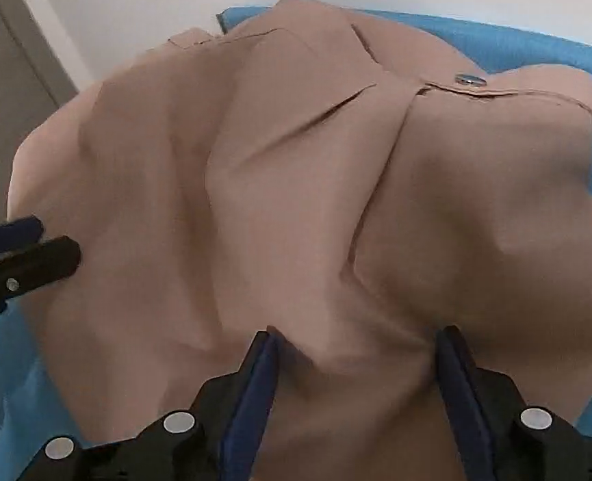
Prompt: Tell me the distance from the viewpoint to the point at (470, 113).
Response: roughly 13.9 cm

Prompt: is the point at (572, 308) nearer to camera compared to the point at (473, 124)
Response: yes

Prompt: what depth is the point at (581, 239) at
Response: roughly 10.2 cm

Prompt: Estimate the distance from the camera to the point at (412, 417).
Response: roughly 10.3 cm

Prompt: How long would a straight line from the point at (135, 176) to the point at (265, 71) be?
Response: roughly 7.7 cm

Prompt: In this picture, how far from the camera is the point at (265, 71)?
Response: roughly 18.4 cm

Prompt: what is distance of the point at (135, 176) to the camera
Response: roughly 19.0 cm

